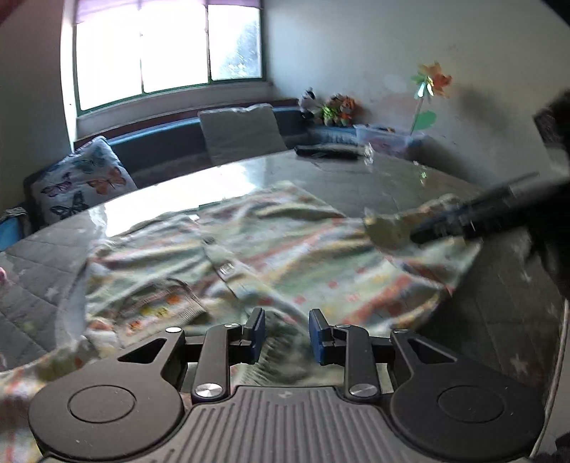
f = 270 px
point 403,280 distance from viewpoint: 8.7 in
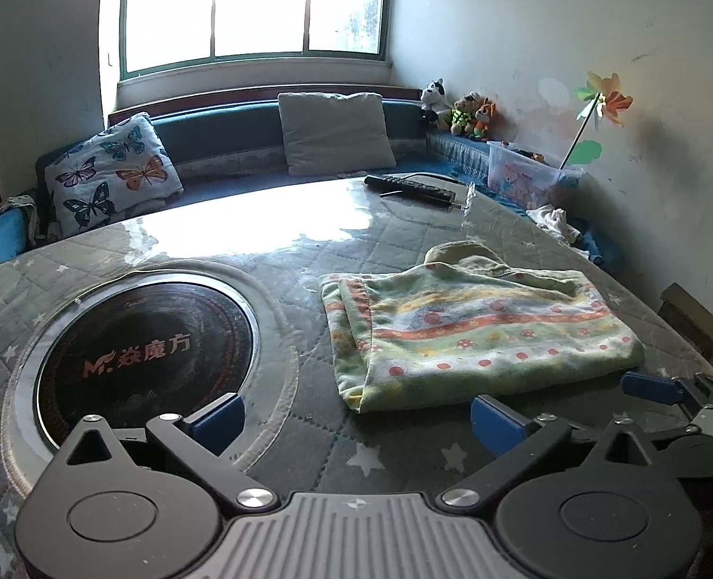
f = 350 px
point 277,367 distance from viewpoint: 11.0 in
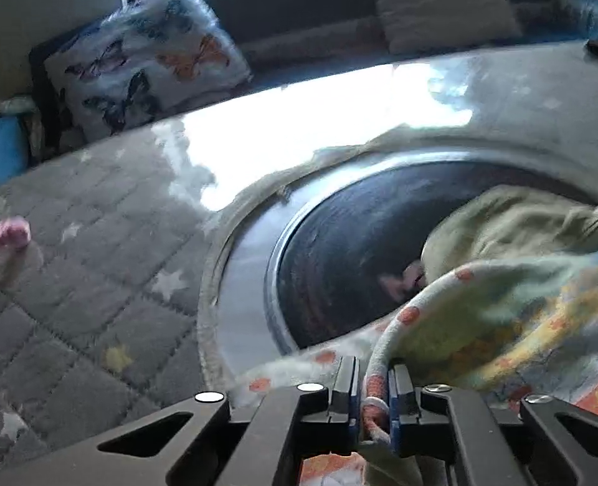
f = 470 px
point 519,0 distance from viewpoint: 69.7 in
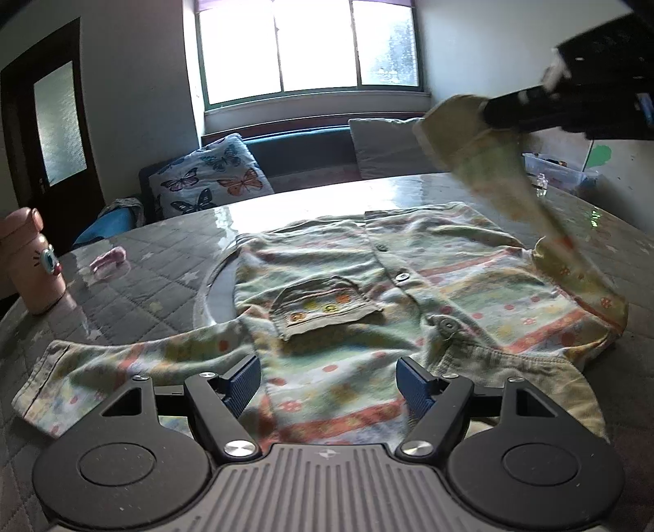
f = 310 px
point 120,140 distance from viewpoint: 59.4 in
